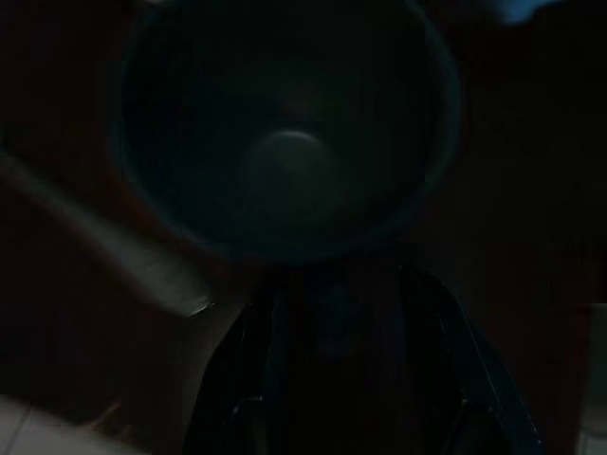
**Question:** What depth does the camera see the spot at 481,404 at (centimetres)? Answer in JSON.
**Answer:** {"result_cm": 6.4}

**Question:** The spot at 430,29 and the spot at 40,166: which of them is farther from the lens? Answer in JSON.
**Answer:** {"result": "spot at 40,166"}

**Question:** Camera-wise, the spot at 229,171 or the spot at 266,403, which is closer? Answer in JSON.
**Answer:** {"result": "spot at 266,403"}

